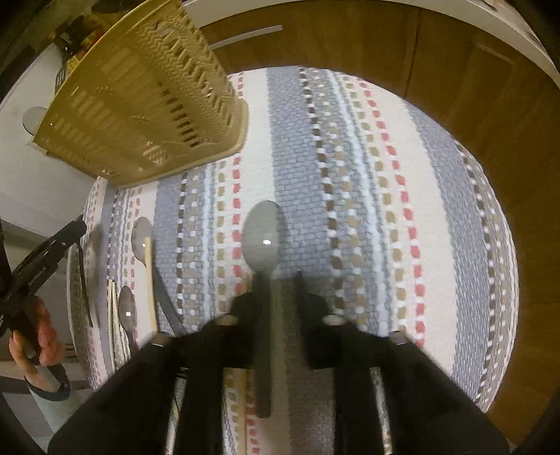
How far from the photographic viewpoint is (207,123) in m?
0.140

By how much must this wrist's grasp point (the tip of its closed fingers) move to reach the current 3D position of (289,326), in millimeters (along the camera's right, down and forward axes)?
(6, 29, 5)

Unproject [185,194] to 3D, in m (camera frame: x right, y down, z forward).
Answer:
(-0.086, -0.031, 0.183)

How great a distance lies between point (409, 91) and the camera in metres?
0.324

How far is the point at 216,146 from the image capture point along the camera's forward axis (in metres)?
0.167

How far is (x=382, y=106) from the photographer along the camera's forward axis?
152 mm

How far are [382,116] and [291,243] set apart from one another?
132 mm

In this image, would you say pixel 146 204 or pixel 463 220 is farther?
pixel 146 204

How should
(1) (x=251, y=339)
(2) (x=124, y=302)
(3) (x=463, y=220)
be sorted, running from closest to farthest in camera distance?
(1) (x=251, y=339), (3) (x=463, y=220), (2) (x=124, y=302)

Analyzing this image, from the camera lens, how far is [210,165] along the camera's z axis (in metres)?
0.182

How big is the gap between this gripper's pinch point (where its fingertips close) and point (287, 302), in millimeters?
17

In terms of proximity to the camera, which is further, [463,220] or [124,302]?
[124,302]

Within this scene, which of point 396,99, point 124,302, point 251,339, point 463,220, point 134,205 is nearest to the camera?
point 251,339

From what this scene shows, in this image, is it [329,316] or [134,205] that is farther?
[134,205]

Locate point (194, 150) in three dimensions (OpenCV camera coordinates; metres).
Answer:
(-0.072, -0.067, 0.167)

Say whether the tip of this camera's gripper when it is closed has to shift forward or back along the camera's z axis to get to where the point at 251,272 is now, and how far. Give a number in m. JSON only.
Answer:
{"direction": "forward", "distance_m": 0.020}

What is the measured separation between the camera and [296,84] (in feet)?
0.592

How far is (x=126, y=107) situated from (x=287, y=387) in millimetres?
225

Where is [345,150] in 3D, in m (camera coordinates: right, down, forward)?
(0.051, -0.059, 0.152)

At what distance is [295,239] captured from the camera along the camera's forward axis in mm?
147

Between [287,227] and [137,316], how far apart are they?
0.176 meters

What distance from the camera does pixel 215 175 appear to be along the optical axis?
0.178 metres

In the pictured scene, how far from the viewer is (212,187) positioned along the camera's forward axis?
176 millimetres

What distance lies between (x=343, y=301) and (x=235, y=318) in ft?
0.253

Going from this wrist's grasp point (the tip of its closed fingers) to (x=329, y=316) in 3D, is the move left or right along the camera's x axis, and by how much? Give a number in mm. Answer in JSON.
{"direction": "right", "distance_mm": 20}

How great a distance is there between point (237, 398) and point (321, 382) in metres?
0.070

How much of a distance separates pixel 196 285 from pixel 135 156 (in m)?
0.129
